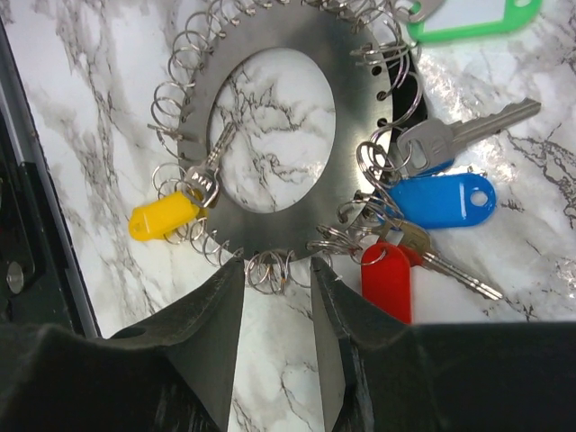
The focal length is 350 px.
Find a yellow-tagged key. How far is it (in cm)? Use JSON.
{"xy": [153, 220], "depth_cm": 21.4}
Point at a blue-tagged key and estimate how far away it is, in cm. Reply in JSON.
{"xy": [461, 200], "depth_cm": 14.2}
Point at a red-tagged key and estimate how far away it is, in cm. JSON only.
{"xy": [387, 276], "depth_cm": 15.6}
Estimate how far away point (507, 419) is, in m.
0.03
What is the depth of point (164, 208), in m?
0.21
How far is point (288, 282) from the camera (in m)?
0.19
